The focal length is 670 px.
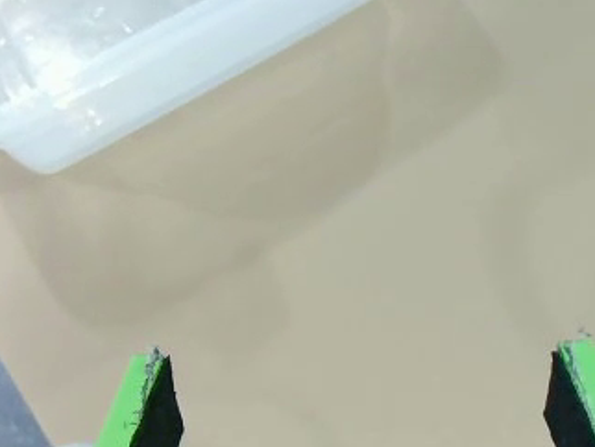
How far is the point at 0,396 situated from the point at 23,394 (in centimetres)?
98.3

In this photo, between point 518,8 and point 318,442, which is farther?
point 518,8

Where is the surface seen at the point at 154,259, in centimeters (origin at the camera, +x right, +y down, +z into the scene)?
(-8.6, 2.2, 39.5)

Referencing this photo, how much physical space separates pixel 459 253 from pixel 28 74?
0.304m

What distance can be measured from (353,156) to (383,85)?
0.181ft

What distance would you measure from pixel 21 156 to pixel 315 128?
18.3 centimetres

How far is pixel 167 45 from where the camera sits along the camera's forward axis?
0.317 m

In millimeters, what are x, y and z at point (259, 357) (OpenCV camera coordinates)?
(-23, 77, 382)

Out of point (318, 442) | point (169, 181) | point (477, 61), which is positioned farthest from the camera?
point (477, 61)

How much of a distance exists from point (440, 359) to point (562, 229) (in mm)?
120

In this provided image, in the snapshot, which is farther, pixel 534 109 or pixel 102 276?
pixel 534 109

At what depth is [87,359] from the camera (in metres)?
0.376

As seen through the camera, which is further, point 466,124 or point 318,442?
point 466,124

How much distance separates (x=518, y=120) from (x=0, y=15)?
0.370 meters

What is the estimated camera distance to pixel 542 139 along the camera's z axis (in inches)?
16.97

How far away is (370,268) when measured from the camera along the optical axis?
1.314 ft

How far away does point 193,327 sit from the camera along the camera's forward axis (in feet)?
1.263

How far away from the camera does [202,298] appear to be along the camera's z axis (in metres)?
0.390

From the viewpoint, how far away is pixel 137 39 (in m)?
0.309

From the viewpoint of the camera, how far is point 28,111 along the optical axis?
299mm

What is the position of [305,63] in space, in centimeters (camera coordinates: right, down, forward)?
(0.5, -10.6, 43.7)

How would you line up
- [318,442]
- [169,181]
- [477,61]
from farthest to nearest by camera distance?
[477,61]
[169,181]
[318,442]

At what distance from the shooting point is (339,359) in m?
0.384
